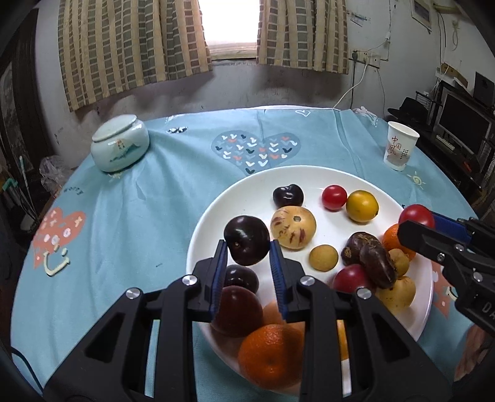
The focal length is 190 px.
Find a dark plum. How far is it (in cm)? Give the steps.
Position in the image: (246, 240)
Edge pixels: (238, 216), (257, 262)
Apparent size = sqrt((257 - 238)**2 + (262 - 216)**2) = 50 px
True size ~ 3.3 cm
Distance = focal length * true size / apparent size = 190 * 3.3 / 50 = 12.5 cm
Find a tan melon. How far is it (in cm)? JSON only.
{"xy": [292, 228], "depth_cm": 16.9}
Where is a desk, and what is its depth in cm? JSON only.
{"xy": [139, 216], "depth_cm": 22.9}
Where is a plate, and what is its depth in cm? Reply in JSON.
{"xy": [201, 247], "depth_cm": 16.5}
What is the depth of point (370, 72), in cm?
77.7
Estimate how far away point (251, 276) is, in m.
0.14
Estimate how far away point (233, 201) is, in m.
0.21
